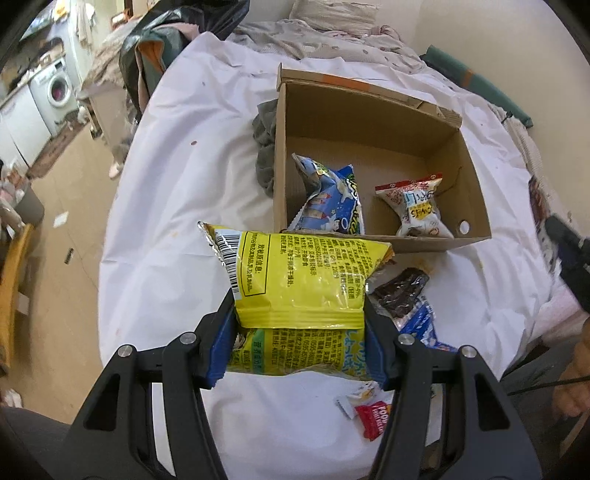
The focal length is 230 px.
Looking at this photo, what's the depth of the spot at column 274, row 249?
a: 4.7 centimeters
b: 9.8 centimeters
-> b: 9.8 centimeters
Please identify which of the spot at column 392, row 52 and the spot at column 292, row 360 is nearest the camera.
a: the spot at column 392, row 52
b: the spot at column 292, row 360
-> b: the spot at column 292, row 360
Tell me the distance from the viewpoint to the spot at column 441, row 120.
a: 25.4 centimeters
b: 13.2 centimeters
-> a: 25.4 centimeters
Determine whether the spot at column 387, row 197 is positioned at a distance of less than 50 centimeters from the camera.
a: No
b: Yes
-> b: Yes
